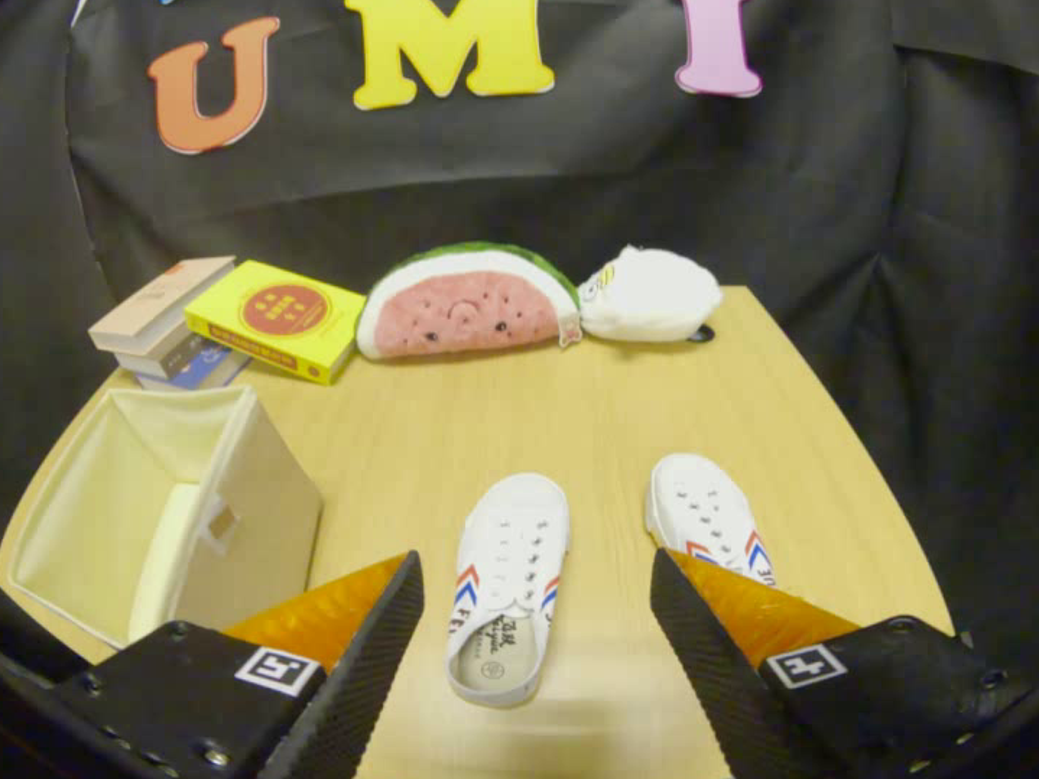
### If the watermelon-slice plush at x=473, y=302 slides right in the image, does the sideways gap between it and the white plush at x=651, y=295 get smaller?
yes

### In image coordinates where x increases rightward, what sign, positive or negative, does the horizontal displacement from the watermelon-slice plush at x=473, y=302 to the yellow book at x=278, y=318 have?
negative

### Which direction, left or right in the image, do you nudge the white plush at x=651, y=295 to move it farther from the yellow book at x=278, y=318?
right

